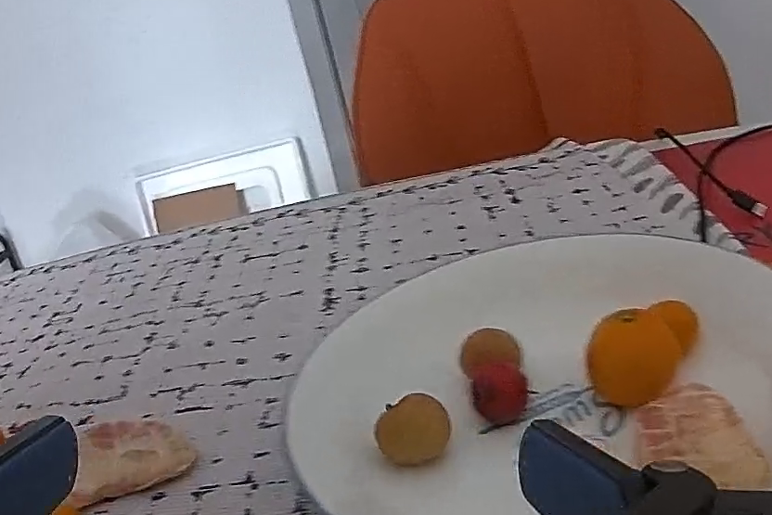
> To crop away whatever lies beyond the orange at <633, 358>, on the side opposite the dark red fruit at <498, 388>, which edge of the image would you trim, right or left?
Right.
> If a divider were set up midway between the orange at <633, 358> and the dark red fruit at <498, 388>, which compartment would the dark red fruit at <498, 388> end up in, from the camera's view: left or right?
Left.
